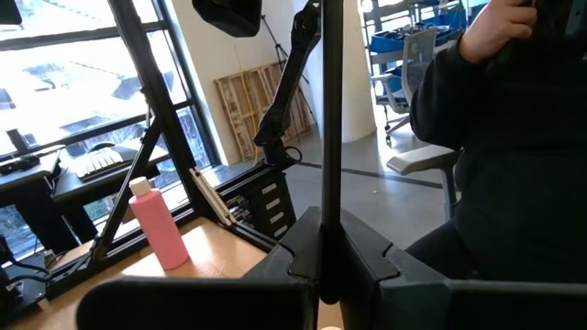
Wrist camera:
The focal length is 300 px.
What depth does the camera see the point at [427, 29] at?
298.4 cm
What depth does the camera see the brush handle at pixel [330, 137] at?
8.0 cm
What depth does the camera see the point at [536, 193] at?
47.3 cm
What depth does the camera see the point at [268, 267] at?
6.3 cm
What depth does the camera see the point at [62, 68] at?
274.9 cm
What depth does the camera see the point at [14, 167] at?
92.0 cm
